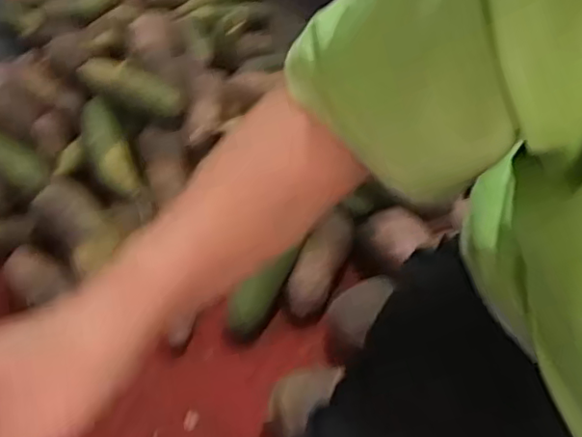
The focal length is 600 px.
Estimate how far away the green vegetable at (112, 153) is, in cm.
88.0
